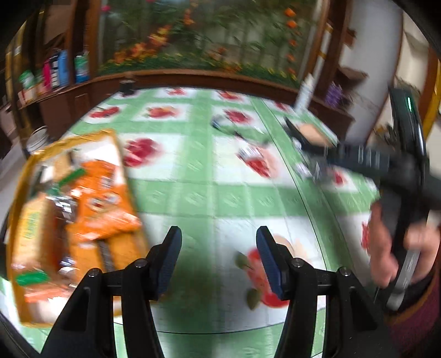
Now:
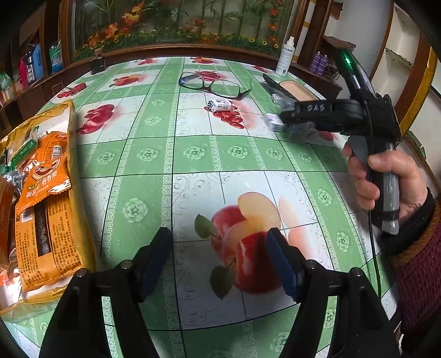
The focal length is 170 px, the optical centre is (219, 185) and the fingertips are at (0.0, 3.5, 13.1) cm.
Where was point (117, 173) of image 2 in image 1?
[171, 213]
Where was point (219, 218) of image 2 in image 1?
[252, 254]
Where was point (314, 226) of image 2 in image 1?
[320, 263]
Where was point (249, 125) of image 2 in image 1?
[274, 174]
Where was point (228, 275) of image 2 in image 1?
[257, 295]
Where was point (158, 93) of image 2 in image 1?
[194, 134]
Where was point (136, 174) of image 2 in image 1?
[188, 215]
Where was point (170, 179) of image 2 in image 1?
[214, 221]
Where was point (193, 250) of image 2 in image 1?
[233, 276]
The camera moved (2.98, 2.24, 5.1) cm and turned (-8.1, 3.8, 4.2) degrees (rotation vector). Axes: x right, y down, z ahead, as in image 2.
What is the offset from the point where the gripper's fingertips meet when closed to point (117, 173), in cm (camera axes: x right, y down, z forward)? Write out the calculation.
In image 1: (171, 213)
Lens distortion: too large to triangulate
Depth by eye: about 15.0 cm
Right of the camera: about -10.3 cm
Down from the camera: about -1.2 cm
From the fingertips = (right, down, depth) - fingertips = (-10.3, -1.2, 15.0) - (0.0, 3.5, 13.1) = (-10.3, -4.7, 1.9) cm
Between the fingers? no
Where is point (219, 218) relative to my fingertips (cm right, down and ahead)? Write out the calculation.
In image 1: (252, 254)
Lens distortion: too large to triangulate
Depth by eye: about 14.1 cm
Right of the camera = (x - centre x) * depth / focal length = (219 - 219) * 14.1 / 170 = 0.0 cm
Down from the camera = (y - centre y) * depth / focal length = (218 - 185) * 14.1 / 170 = 2.7 cm
From the fingertips = (right, down, depth) - fingertips = (0.0, 2.7, 14.1) - (0.0, 3.5, 13.1) = (0.0, -0.8, 1.0) cm
Between the fingers? maybe
